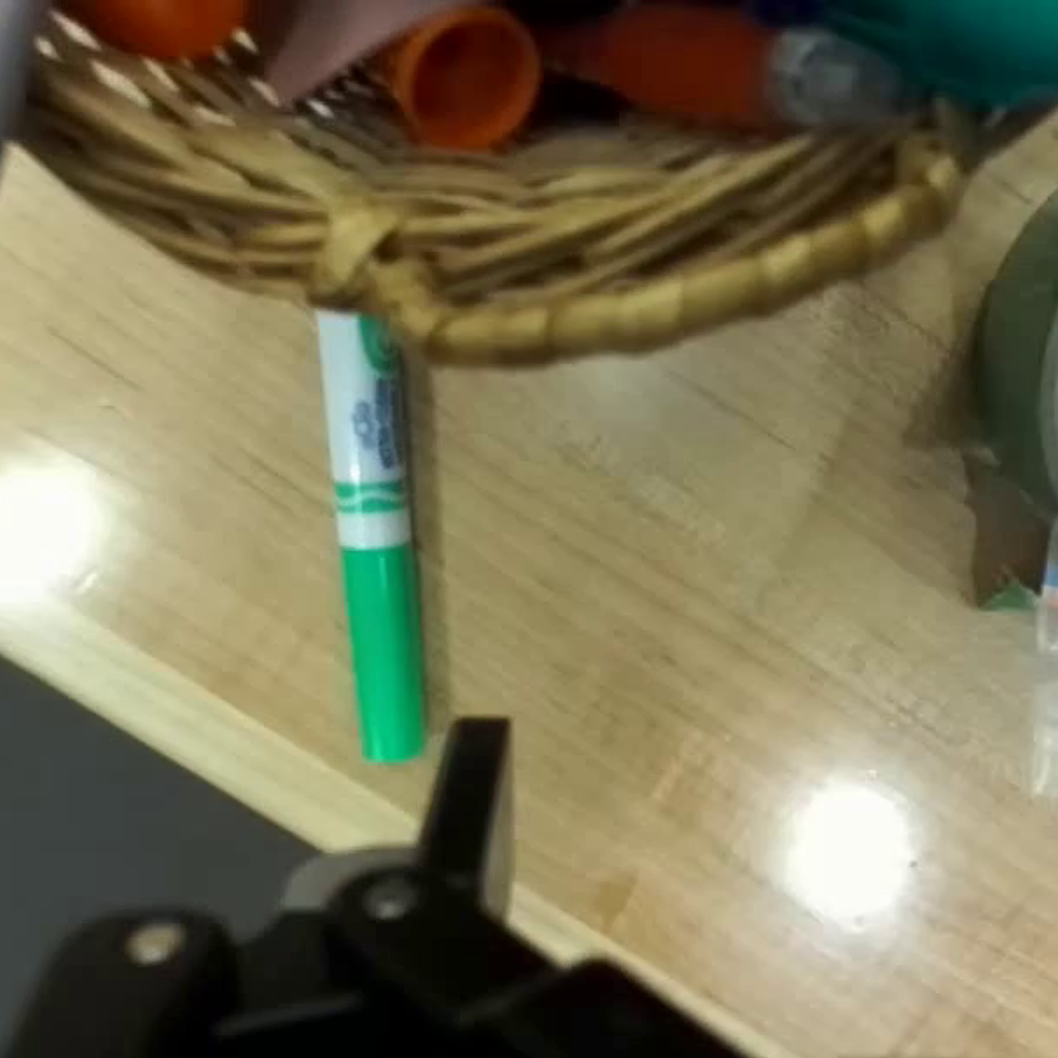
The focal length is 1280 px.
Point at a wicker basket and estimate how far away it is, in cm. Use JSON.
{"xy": [607, 238], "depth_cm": 13.1}
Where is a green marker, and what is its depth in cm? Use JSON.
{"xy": [359, 369], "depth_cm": 24.3}
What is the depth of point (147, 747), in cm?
29.1
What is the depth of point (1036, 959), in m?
0.284
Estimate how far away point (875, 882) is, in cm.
28.2
